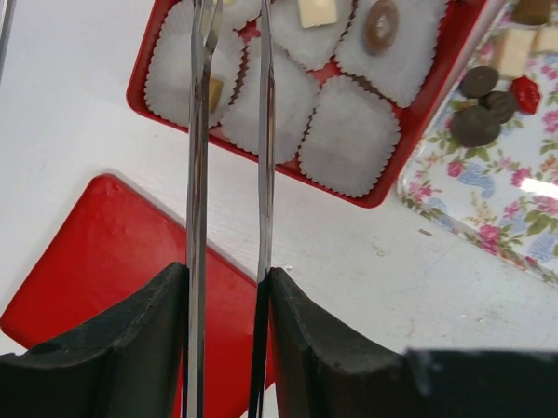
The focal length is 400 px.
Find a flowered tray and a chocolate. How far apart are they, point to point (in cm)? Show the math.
Flowered tray: at (521, 193), depth ~ 33.5 cm
Chocolate: at (474, 128), depth ~ 30.6 cm
Gap in the image plane ~ 7.3 cm
Depth gap = 33.5 - 30.6 = 2.9 cm
Straight-line distance = sqrt(gap in the image plane**2 + depth gap**2) = sqrt(7.3**2 + 2.9**2) = 7.9 cm
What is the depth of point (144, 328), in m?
0.087
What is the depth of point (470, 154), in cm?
33.0
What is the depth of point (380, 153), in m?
0.325
